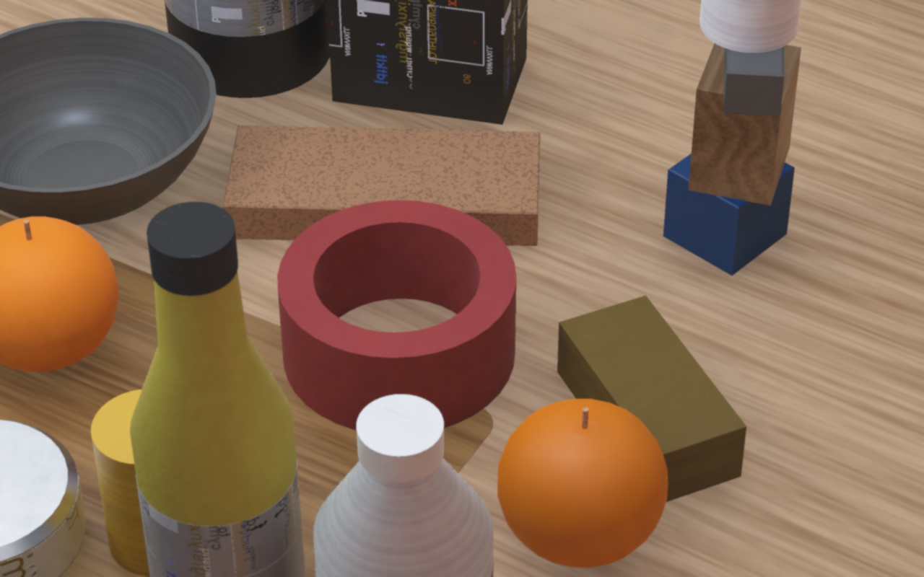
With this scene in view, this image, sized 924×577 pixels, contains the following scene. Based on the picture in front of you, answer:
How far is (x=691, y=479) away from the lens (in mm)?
990

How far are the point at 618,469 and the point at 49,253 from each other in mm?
280

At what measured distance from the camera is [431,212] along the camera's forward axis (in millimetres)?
1066

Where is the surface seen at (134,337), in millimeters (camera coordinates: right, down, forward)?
(-155, 23, 1073)

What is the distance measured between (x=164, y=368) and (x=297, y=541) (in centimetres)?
10.3

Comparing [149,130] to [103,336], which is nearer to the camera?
[103,336]

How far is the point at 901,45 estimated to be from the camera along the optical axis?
1.248 m

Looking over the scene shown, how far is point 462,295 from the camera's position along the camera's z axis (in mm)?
1072

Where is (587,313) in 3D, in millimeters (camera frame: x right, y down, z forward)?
(58, 11, 1038)

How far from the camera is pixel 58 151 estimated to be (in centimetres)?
117.3

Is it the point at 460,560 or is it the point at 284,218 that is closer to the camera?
the point at 460,560

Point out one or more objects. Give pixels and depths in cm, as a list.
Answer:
- box (381, 168): 113.4 cm

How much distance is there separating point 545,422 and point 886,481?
167 mm

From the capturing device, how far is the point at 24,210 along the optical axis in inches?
43.01

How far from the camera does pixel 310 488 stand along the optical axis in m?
0.999

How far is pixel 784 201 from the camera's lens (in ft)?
3.635

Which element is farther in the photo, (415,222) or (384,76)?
(384,76)

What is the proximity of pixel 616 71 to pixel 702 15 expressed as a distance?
0.652 ft
